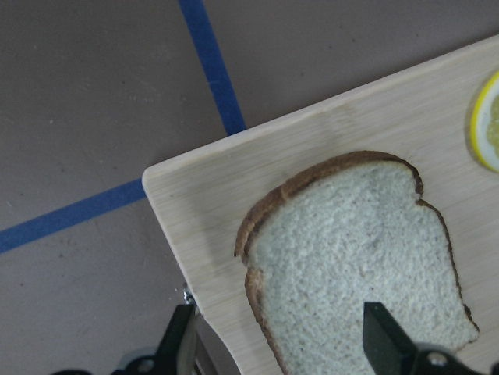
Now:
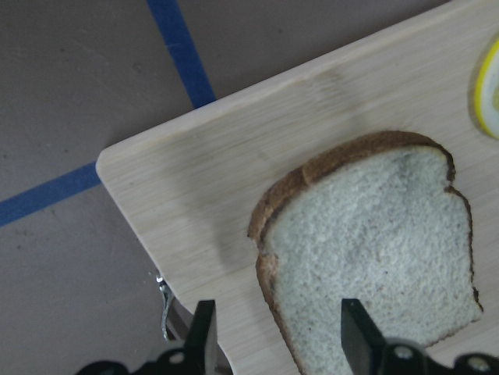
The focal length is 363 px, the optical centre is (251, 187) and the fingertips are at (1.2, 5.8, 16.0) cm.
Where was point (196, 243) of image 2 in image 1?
[224, 256]
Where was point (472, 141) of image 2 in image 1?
[472, 173]
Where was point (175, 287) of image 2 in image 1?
[200, 301]
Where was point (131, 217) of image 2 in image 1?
[167, 228]
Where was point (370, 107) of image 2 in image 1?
[380, 137]
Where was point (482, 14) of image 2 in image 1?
[471, 63]
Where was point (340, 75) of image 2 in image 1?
[353, 109]
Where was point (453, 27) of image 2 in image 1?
[447, 73]
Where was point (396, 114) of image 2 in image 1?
[403, 145]
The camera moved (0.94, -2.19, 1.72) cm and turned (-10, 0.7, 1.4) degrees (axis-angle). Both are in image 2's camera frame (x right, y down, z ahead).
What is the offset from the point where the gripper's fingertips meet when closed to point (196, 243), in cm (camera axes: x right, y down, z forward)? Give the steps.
Match in image 1: (224, 256)
Lens distortion: small
With the camera's turn undone = (224, 256) rotated by (10, -0.7, -1.4) degrees = (221, 193)
Shift in y = 193 - 243 = -50 px
Pixels from centre = 193 - 187 = 6 px
Depth = (focal length * move down - pixels from centre * move ahead) / shift = (363 * (-2.19) - 6 * 1.72) / (-50) = (-794.97 - 10.32) / (-50) = -805.29 / (-50) = 16.1 cm
Right of the camera = (x - centre x) * depth / focal length = (196 - 251) * 16.1 / 363 = -2.4 cm
Down from the camera = (y - centre y) * depth / focal length = (243 - 187) * 16.1 / 363 = 2.5 cm
Offset = (right, down, depth) - fingertips = (-2.4, 2.5, 16.1) - (1.2, 5.8, 16.0) = (-3.6, -3.3, 0.1) cm
Is that point where the fingertips would close? no
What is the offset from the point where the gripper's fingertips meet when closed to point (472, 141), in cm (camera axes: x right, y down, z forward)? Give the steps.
Match in image 1: (472, 173)
Lens distortion: small
With the camera's turn undone = (472, 173) rotated by (10, -0.7, -1.4) degrees = (470, 103)
Shift in y = 103 - 141 = -38 px
Pixels from centre = 103 - 187 = -84 px
Depth = (focal length * move down - pixels from centre * move ahead) / shift = (363 * (-2.19) - (-84) * 1.72) / (-38) = (-794.97 - (-144.48)) / (-38) = -650.49 / (-38) = 17.1 cm
Right of the camera = (x - centre x) * depth / focal length = (472 - 251) * 17.1 / 363 = 10.4 cm
Down from the camera = (y - centre y) * depth / focal length = (141 - 187) * 17.1 / 363 = -2.2 cm
Offset = (right, down, depth) - fingertips = (10.4, -2.2, 17.1) - (1.2, 5.8, 16.0) = (9.2, -8.0, 1.1) cm
Is that point where the fingertips would close? no
